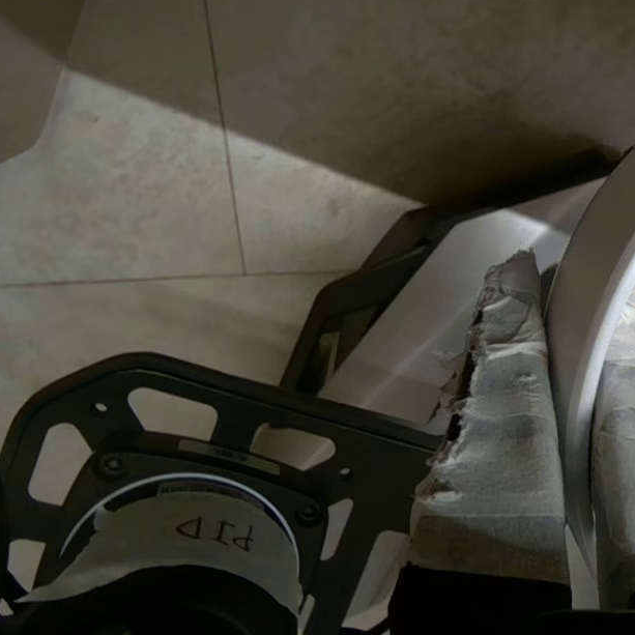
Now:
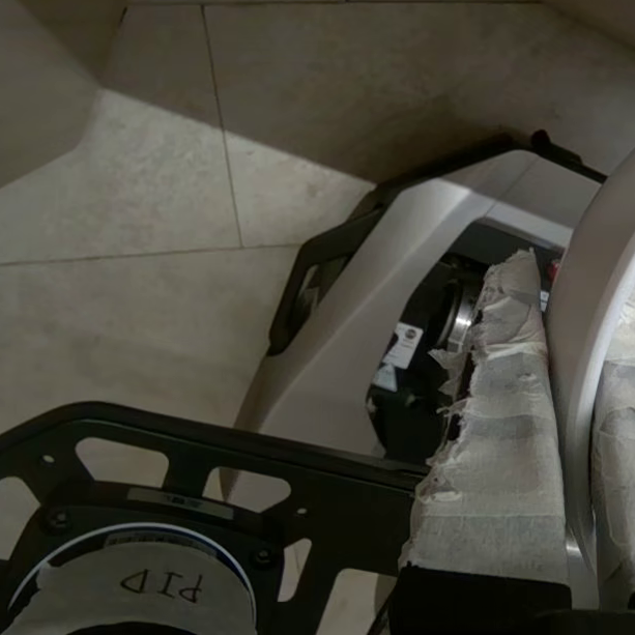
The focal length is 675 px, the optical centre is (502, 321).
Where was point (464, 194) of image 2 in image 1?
[540, 231]
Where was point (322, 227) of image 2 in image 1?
[346, 253]
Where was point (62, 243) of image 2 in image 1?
[21, 265]
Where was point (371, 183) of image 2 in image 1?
[409, 201]
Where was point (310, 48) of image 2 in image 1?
[337, 26]
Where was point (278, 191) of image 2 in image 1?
[291, 206]
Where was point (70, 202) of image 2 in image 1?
[30, 214]
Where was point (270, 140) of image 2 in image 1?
[284, 142]
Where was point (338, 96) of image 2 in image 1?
[371, 89]
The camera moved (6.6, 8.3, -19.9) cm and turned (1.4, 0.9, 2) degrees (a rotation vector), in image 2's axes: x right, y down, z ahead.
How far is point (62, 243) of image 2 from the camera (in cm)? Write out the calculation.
In image 1: (21, 265)
Lens distortion: small
Without the rotation = (21, 265) rotated by (-1.4, -0.9, -2) degrees = (4, 298)
Disparity in x = 4 - 62 = -58 px
Pixels from centre = 4 - 502 = -498 px
Depth = (focal length * move right - pixels from centre * move ahead) / disparity = (675 * 6.6 - (-498) * (-19.9)) / (-58) = (4455 - 9910.2) / (-58) = -5455.2 / (-58) = 94.1 cm
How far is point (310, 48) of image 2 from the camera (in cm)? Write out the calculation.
In image 1: (337, 26)
Lens distortion: small
Without the rotation = (337, 26) rotated by (-1.4, -0.9, -2) degrees = (318, 50)
Disparity in x = 318 - 310 = 8 px, too small to triangulate
Depth by eye: about 90.6 cm
